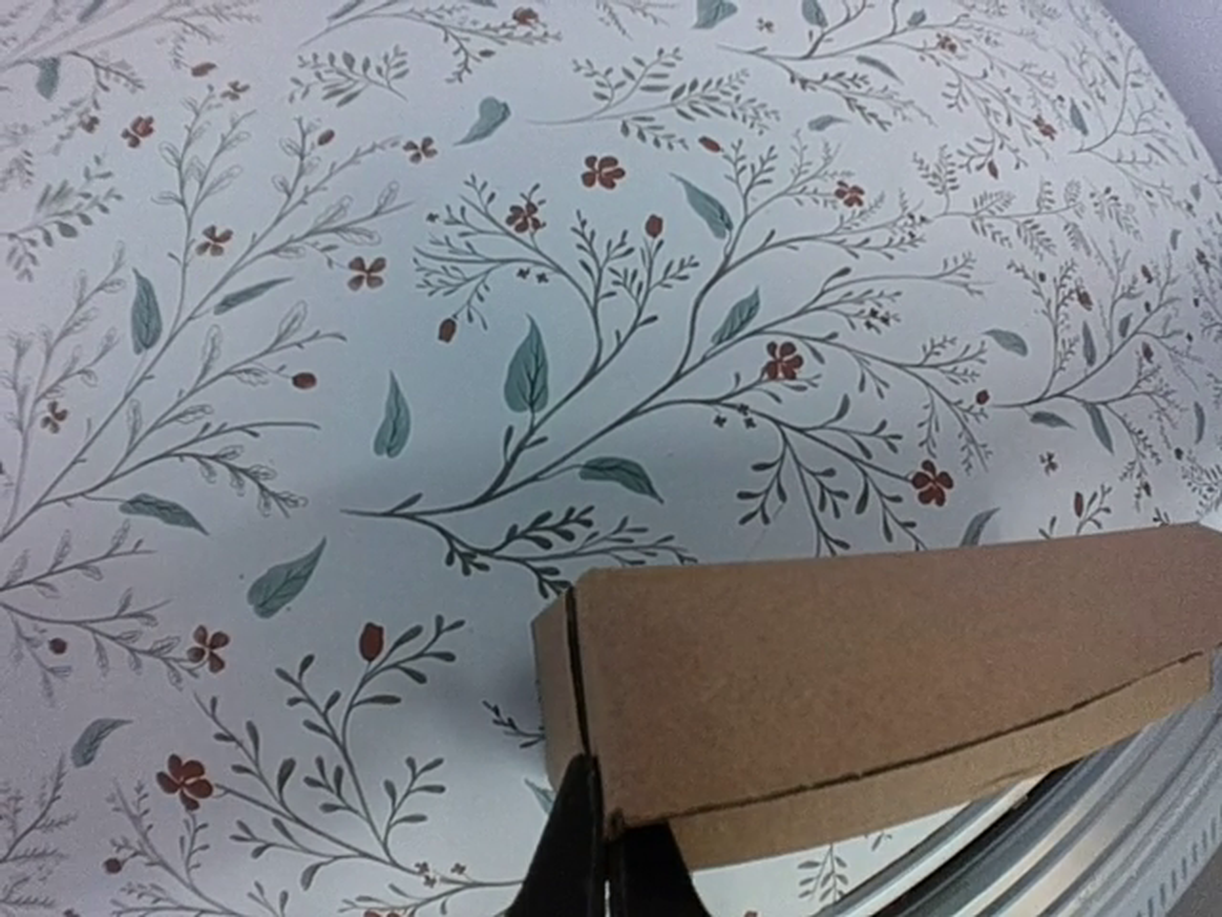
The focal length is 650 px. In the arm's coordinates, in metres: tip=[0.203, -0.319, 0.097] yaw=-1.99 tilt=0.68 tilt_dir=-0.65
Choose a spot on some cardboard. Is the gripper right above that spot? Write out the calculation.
Cardboard: at (791, 705)
Spot straight below the gripper: (551, 701)
Error right in the image ≈ 0.022 m
Error up in the image ≈ 0.015 m
Image right, in the arm's axes = (cos(yaw), sin(yaw)) = (cos(-1.99), sin(-1.99)) = (-0.407, -0.913)
Image up, in the arm's axes = (-sin(yaw), cos(yaw)) = (0.913, -0.407)
Move = error right × image right + error up × image up = 0.022 × (-0.407, -0.913) + 0.015 × (0.913, -0.407) = (0.005, -0.026) m
Goal = tip + move = (0.203, -0.319) + (0.005, -0.026) = (0.208, -0.345) m
Distance to move = √(0.005² + (-0.026)²) = 0.026 m
Lined up (within 0.02 m)? 0.026 ≥ 0.02, so no
